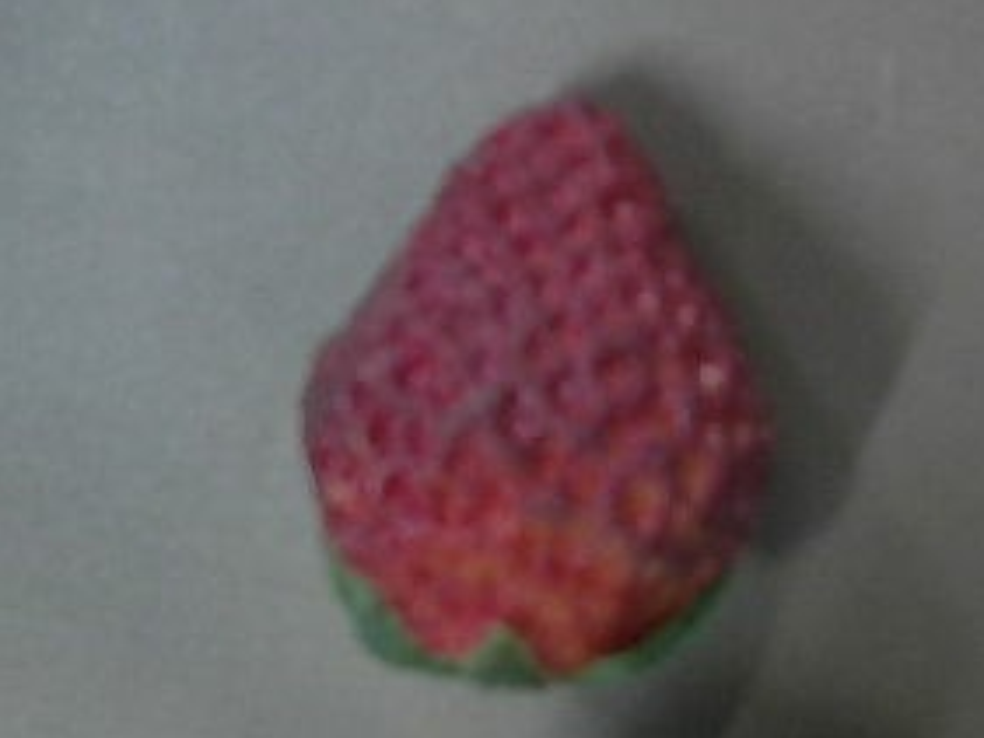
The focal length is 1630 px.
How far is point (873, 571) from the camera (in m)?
0.13
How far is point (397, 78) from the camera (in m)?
0.12
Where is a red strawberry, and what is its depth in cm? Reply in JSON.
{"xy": [530, 410], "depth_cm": 10.0}
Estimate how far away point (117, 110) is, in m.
0.12
